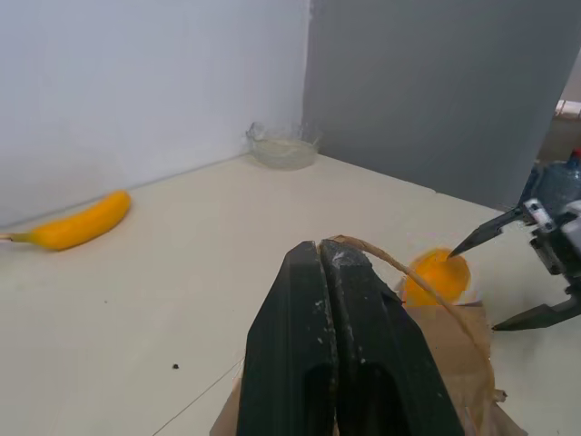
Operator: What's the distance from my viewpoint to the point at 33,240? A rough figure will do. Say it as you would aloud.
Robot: forty-eight centimetres
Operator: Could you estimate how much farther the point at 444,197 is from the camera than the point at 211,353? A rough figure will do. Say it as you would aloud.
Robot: thirty-eight centimetres
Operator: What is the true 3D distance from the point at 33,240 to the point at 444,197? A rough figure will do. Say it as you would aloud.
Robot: seventy centimetres
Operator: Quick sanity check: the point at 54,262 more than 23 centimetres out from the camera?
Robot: yes
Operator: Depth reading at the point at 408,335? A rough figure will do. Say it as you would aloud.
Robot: six centimetres
